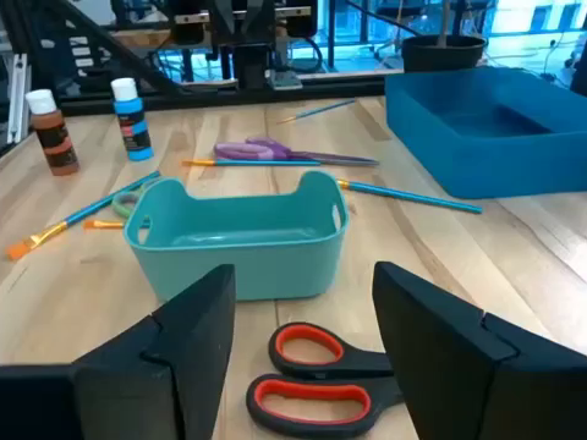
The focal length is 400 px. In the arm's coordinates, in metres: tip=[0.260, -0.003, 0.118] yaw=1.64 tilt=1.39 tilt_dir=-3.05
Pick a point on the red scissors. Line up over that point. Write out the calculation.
Red scissors: at (312, 374)
Going straight down, the gripper lands: below the image
Error right in the image: about -0.001 m
Error up in the image: about 0.064 m
Image right, in the arm's axes = (cos(yaw), sin(yaw)) = (cos(1.64), sin(1.64)) = (-0.069, 0.998)
Image up, in the arm's axes = (-sin(yaw), cos(yaw)) = (-0.998, -0.069)
Move = error right * image right + error up * image up = -0.001 * (-0.069, 0.998) + 0.064 * (-0.998, -0.069) = (-0.064, -0.005) m
Target = tip + move = (0.260, -0.003) + (-0.064, -0.005) = (0.196, -0.008) m
Distance to move = sqrt((-0.064)^2 + (-0.005)^2) = 0.064 m
Lined up before the move (within 0.02 m)? 0.064 >= 0.02, so no
